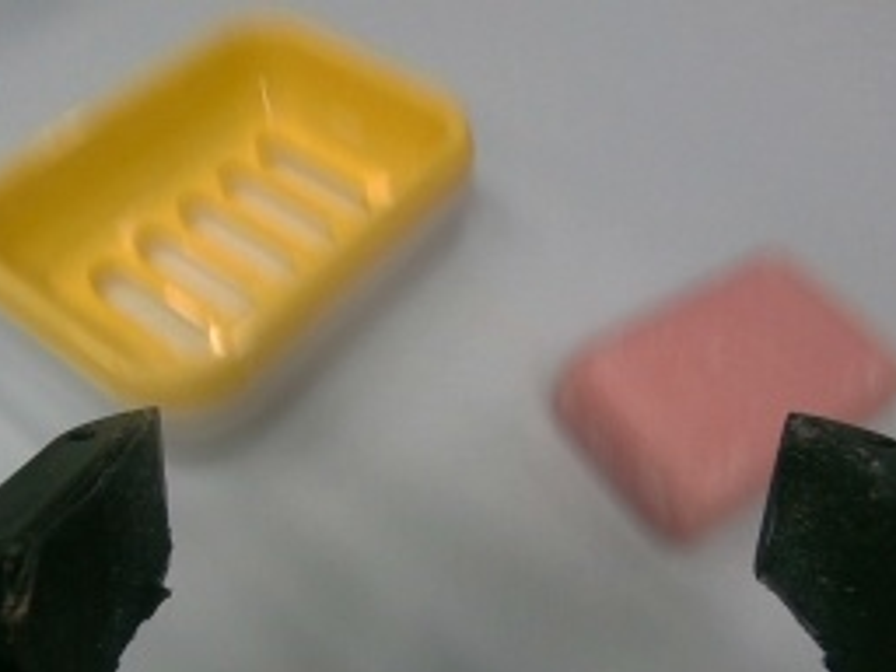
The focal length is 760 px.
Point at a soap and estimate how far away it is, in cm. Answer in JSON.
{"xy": [726, 386], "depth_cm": 18.1}
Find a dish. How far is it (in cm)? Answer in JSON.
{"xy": [218, 211], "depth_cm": 22.8}
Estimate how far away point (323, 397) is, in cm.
20.8
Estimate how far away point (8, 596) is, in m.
0.06
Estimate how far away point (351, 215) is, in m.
0.23
